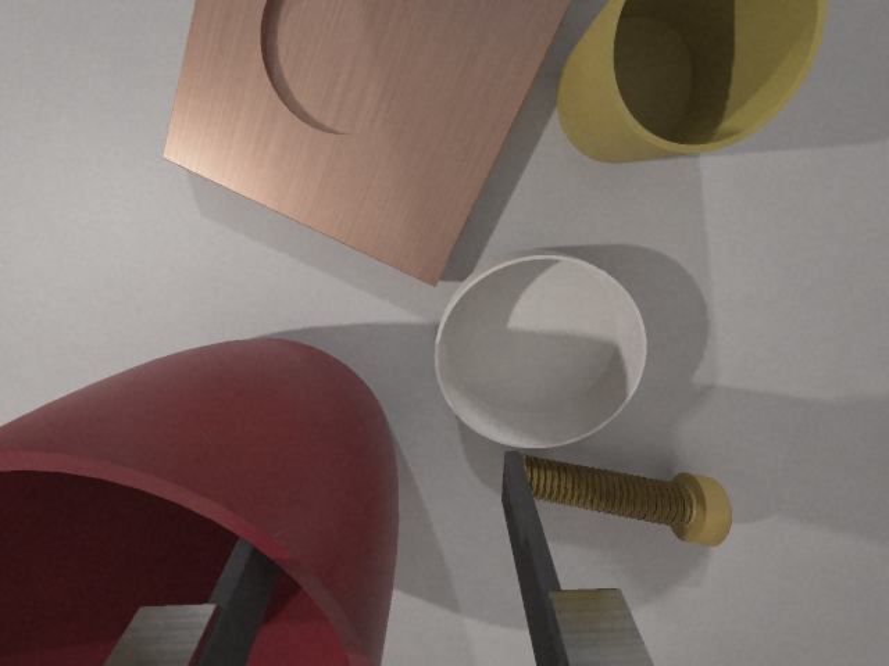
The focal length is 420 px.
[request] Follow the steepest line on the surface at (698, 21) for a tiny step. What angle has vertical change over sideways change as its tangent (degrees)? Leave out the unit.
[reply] 90
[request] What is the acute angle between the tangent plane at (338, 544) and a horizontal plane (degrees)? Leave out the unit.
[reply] 90
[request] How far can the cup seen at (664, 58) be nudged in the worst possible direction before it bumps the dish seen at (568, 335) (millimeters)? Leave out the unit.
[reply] 35
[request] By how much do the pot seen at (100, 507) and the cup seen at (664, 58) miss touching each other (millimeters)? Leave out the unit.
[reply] 122
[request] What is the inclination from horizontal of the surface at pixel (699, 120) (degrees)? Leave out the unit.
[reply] 90
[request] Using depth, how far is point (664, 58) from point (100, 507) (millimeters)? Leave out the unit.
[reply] 284
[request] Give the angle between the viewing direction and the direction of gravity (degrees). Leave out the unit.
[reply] 20
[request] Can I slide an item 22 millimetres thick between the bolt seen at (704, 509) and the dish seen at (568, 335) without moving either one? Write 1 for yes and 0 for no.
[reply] 0
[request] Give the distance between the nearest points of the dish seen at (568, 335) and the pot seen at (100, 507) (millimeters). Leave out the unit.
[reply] 30
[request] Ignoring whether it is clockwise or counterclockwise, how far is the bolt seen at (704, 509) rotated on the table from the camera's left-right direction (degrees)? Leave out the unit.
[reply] 11
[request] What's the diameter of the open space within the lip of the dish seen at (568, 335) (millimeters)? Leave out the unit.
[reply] 79
